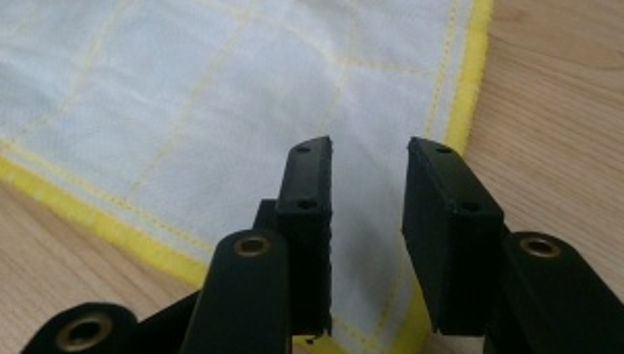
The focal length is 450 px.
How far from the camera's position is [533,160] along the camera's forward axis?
0.14 meters

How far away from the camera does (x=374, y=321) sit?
0.358 feet

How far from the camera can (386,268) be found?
105 mm

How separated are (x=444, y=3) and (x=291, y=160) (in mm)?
83

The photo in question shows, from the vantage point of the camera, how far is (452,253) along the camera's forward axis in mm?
74

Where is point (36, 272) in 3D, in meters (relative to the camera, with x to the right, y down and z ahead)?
(-0.079, 0.027, 0.132)

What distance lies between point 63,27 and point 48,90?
2.9 cm

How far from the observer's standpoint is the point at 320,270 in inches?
3.04

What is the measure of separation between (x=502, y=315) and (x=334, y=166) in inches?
2.65

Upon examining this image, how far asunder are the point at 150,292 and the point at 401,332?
0.07 m

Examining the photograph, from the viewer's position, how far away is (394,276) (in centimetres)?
10.4

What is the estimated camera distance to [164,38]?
0.545 feet

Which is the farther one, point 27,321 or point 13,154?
point 13,154

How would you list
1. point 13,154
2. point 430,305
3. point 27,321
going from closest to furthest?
point 430,305
point 27,321
point 13,154

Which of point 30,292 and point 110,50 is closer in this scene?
point 30,292

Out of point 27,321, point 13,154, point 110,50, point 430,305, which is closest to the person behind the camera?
point 430,305

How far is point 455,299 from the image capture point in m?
0.08

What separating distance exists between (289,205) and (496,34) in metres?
0.13

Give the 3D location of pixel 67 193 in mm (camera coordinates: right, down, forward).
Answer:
(-75, 5, 140)

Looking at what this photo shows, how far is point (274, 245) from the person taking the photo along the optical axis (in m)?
0.07

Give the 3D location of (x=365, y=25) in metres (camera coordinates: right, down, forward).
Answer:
(0.019, -0.052, 0.151)

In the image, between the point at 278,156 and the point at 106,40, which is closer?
the point at 278,156
